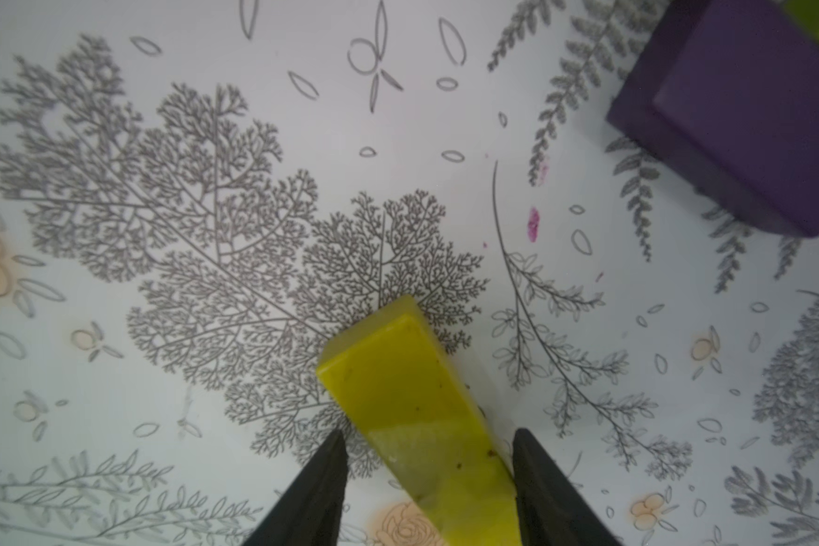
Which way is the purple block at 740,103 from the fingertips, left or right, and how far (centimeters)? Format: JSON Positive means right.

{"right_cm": 6.9}

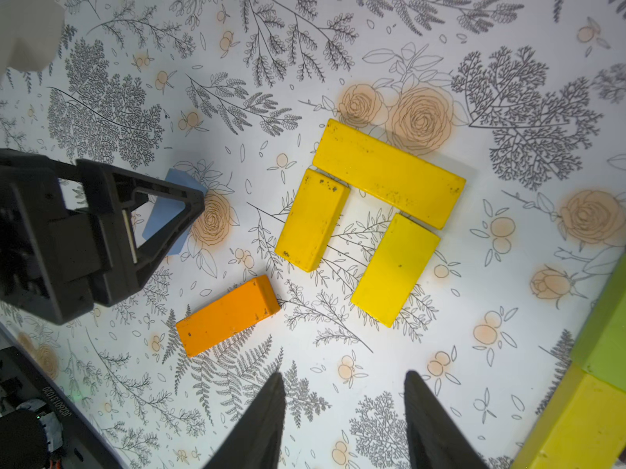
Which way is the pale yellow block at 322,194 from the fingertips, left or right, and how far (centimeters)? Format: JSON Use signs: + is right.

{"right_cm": -1.3}

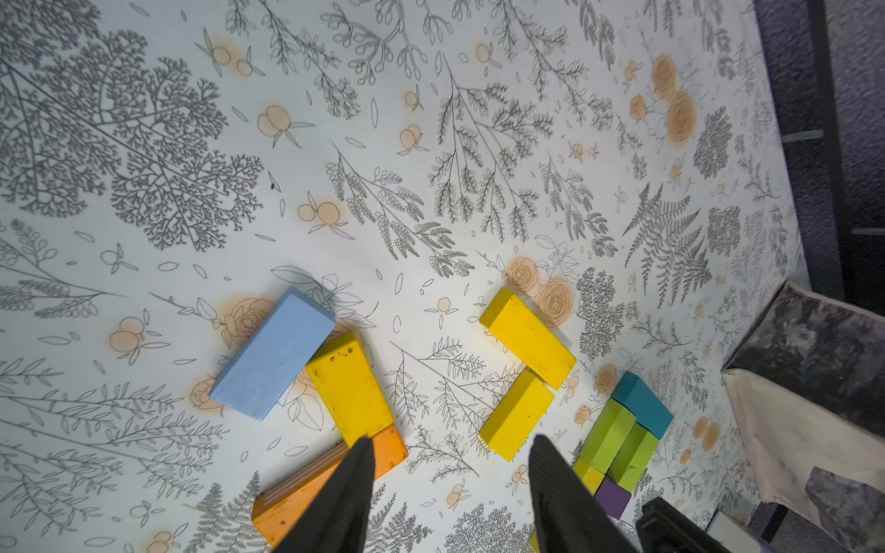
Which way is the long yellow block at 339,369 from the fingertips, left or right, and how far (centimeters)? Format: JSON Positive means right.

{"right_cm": -6.0}

